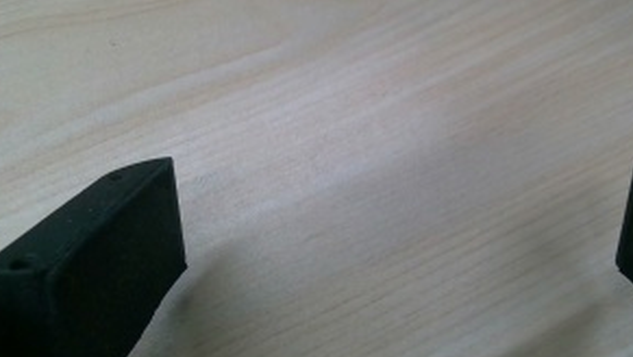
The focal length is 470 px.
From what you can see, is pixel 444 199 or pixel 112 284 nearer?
pixel 112 284

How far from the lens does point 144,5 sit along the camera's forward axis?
0.143m

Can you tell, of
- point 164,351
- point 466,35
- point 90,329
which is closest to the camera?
point 90,329

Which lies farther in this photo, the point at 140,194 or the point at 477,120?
the point at 477,120

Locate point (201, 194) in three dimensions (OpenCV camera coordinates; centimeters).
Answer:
(-2.7, 0.4, 11.5)

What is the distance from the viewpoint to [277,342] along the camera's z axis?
100mm

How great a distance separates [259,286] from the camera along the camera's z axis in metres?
0.105

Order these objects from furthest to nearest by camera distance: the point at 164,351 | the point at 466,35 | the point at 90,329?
the point at 466,35
the point at 164,351
the point at 90,329

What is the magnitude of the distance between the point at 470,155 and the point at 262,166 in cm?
5.3

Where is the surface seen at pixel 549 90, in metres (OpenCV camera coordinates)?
(0.065, -0.025, 0.126)

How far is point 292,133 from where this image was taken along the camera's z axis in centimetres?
12.2

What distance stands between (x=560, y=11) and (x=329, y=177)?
0.303 feet

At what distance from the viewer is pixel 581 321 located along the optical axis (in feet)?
0.323

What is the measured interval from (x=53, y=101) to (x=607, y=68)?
0.154m

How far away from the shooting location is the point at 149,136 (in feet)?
0.403

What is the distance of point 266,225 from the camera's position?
0.111 meters

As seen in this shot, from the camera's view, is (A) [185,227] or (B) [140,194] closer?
(B) [140,194]

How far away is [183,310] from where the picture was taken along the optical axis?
103 mm

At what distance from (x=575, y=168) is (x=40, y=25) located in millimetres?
153

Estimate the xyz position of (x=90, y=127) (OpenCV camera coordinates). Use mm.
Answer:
(-57, -13, 125)

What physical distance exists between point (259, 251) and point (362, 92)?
5.0 centimetres

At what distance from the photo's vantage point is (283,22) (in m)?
0.139

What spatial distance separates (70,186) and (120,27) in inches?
2.00
